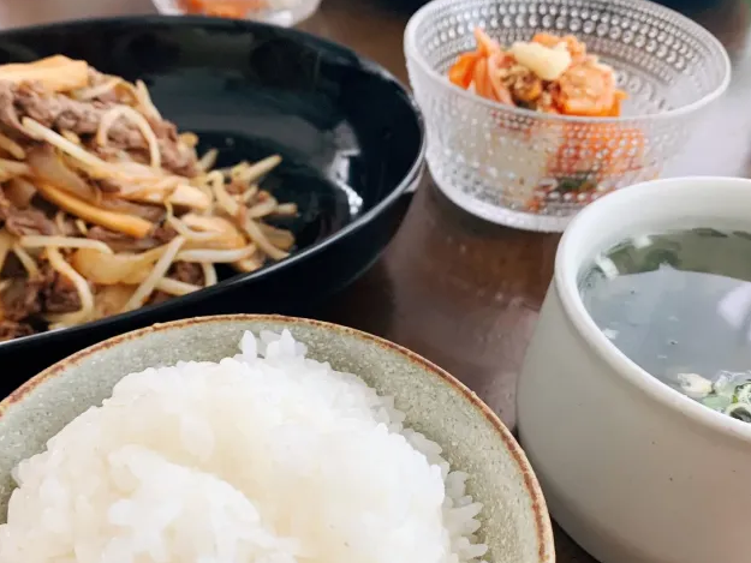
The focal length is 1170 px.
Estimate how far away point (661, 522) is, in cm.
24.8
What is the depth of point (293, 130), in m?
0.388
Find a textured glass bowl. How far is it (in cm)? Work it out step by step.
Position in the image: (548, 144)
Endpoints: (425, 123), (728, 72)
Size in pixels = sqrt((728 - 425)^2 + (123 - 72)^2) = 307 px
Physical size: about 9.5 cm
Depth = focal length * physical size / size in pixels = 1170 * 9.5 / 307 = 36.2 cm
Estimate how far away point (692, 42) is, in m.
0.385
